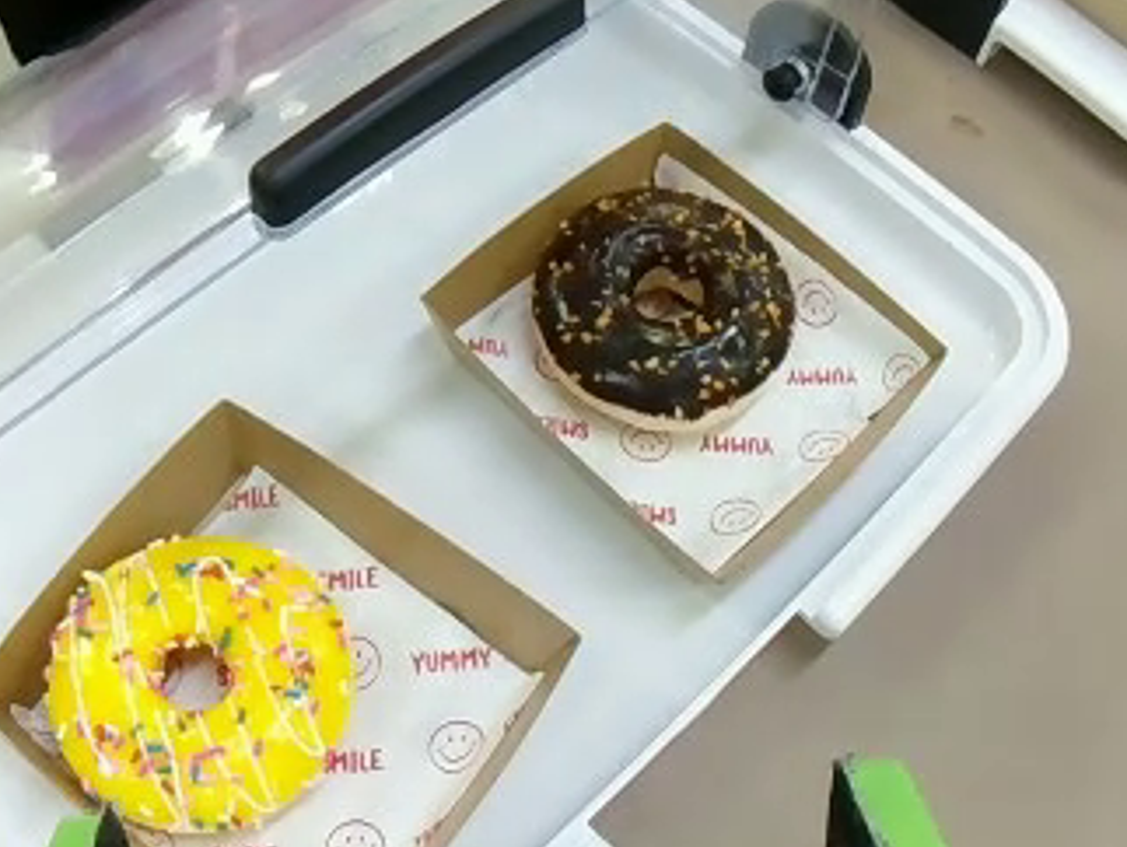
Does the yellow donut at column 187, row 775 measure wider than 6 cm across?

yes

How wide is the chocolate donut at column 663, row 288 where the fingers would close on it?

roughly 9.0 cm

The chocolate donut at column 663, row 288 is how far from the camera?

roughly 43.9 cm

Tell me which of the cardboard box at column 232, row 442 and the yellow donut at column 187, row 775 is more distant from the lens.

the cardboard box

